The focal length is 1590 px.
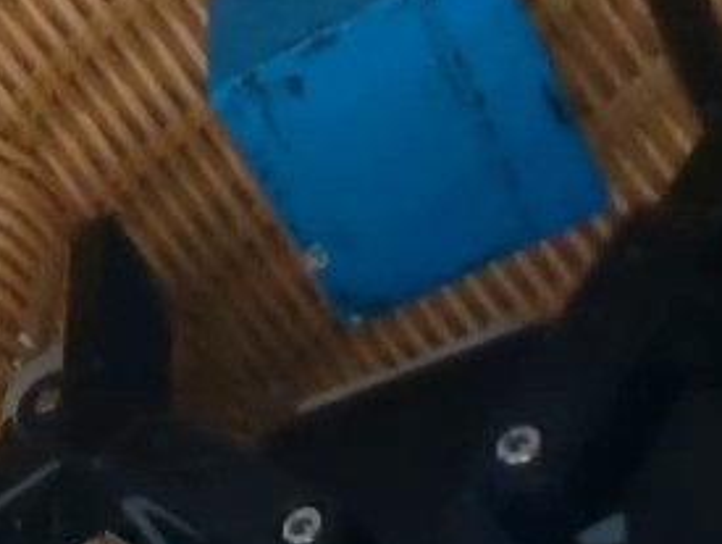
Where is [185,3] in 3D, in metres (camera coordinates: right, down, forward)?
(-0.033, -0.050, 0.298)

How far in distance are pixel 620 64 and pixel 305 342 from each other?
0.275ft

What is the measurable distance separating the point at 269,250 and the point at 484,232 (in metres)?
0.07

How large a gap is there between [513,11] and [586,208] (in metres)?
0.04

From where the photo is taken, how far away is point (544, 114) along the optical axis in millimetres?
253

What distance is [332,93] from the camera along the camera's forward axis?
0.822 feet

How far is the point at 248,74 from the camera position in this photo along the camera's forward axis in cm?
24.9

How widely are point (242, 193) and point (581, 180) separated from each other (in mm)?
84

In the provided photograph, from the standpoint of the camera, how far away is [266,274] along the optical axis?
0.33m

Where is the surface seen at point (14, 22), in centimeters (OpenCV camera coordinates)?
(-6.5, -4.7, 29.8)

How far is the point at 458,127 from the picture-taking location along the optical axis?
0.833 feet

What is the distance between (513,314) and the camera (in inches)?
13.08

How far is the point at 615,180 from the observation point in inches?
12.65

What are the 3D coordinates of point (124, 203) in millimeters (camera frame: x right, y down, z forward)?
(-47, -14, 317)

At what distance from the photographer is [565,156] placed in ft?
0.84

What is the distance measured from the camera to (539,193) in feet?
0.86
